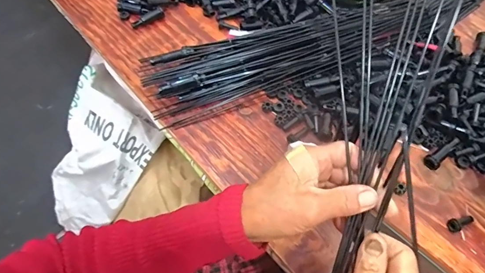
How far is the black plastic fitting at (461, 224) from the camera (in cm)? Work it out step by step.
Edge pixels: (446, 225), (474, 220)
Actual size ≈ 4.0 cm
Size in pixels = √((474 - 446)² + (225 - 220)²) = 28 px
Focal length ≈ 350 px
Distance from the camera = focal length · actual size / size in pixels = 350 · 4.0 / 28 = 50.0 cm
